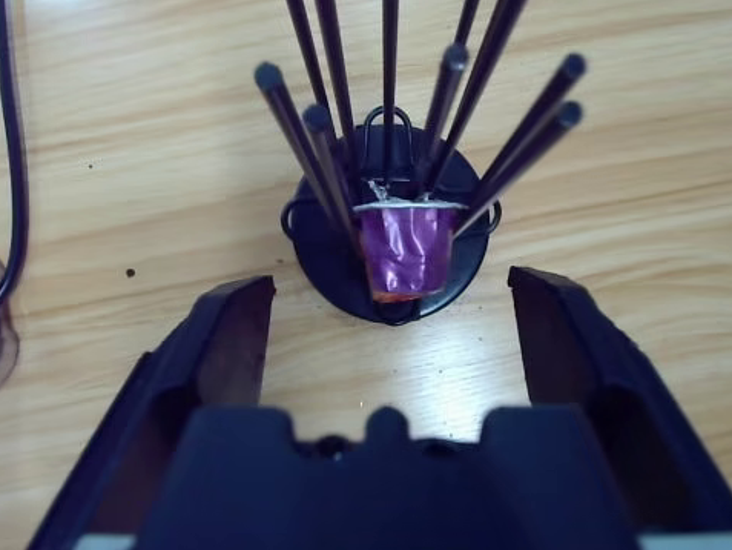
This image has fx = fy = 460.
* **the point at 619,241 camera range:** 259 mm
* **real distance the point at 186,63 to the point at 646,252:** 285 mm
* **the point at 218,151 distance to camera:** 267 mm
* **sensor-to-point at 186,63 distance:** 271 mm
* **lens-to-point at 174,100 distance:** 269 mm
